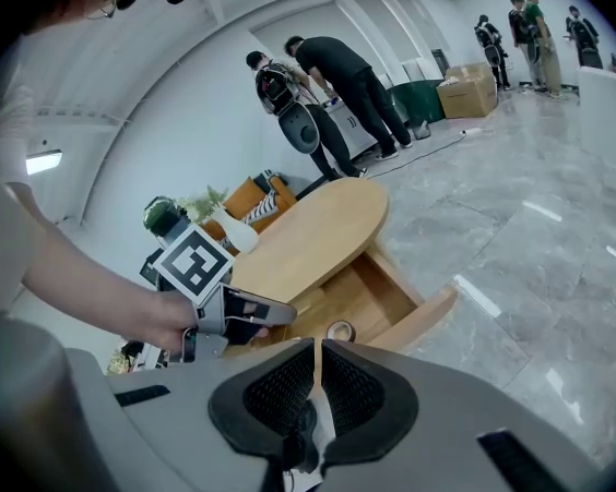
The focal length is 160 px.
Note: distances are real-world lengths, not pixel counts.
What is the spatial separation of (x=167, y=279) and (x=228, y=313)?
0.260 feet

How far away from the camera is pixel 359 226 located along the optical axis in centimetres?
31.2

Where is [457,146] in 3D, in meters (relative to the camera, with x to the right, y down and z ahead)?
(1.249, -0.885, 0.987)

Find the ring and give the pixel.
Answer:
(341, 331)

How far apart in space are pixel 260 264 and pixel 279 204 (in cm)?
132.8

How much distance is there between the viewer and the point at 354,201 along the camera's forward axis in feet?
1.299

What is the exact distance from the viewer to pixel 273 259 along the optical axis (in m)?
0.460

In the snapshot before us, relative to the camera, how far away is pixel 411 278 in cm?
60.7

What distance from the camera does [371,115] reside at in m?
1.312

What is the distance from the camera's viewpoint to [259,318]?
0.197 m

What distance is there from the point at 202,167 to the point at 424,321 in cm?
257.3

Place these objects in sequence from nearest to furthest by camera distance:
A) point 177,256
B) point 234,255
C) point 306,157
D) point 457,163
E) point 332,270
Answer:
1. point 177,256
2. point 332,270
3. point 457,163
4. point 234,255
5. point 306,157

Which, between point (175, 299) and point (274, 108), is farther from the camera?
point (274, 108)

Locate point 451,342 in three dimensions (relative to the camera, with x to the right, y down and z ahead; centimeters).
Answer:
(44.0, 29.3, 35.3)

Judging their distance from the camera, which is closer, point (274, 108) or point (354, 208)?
point (354, 208)

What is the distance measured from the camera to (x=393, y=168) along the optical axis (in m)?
1.364

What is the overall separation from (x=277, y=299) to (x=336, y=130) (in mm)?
1558

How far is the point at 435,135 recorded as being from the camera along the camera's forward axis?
1353 mm
